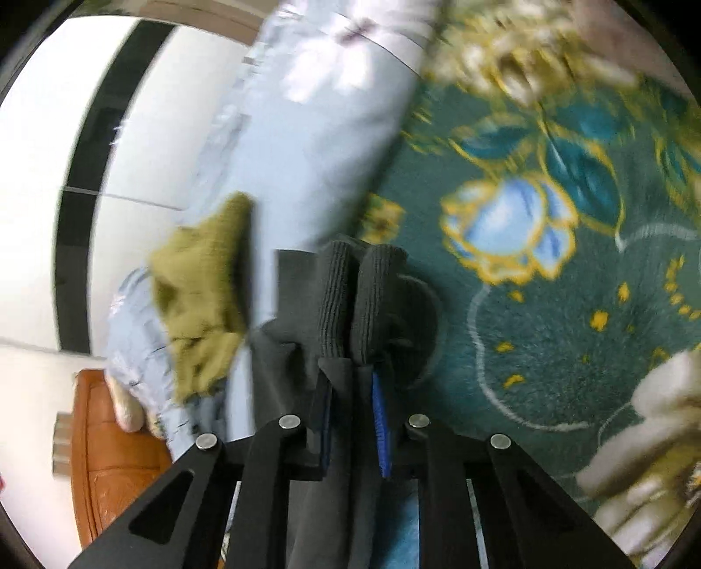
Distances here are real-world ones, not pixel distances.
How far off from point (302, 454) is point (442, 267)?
0.420 ft

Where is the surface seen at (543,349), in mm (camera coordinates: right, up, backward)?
(95, -24, -104)

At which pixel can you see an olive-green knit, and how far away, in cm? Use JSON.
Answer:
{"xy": [197, 298], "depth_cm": 23.0}

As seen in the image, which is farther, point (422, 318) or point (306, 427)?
point (422, 318)

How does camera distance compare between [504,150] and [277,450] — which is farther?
[504,150]

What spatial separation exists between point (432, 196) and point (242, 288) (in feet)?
0.614

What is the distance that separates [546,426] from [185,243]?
1.127 ft

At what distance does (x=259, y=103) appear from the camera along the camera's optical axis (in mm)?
329

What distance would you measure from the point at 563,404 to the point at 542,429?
17 mm

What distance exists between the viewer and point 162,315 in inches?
17.01

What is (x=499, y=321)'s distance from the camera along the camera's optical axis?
0.125 metres

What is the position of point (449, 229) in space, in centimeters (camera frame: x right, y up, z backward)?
(6.1, 4.3, -15.3)

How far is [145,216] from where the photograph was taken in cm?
108.8

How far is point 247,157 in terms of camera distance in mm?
346

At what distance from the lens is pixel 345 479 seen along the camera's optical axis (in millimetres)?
96

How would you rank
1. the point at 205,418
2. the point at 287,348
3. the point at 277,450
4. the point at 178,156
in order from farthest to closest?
the point at 178,156 > the point at 205,418 > the point at 287,348 > the point at 277,450

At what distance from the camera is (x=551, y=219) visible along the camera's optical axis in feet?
0.342

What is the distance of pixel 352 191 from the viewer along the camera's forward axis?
0.638 feet
